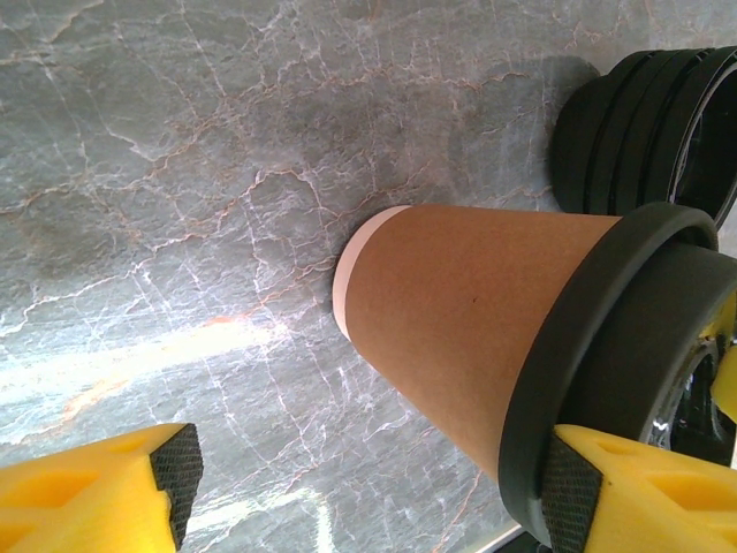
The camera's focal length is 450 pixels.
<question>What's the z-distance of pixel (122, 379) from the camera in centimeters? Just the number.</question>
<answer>13.6</answer>
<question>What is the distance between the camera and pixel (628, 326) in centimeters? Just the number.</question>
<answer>8.3</answer>
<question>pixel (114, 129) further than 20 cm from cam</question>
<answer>no</answer>
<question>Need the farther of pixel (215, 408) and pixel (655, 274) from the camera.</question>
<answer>pixel (215, 408)</answer>
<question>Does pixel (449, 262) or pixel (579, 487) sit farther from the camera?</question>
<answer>pixel (449, 262)</answer>
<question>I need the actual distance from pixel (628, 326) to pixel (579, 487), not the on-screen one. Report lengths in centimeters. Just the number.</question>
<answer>3.0</answer>
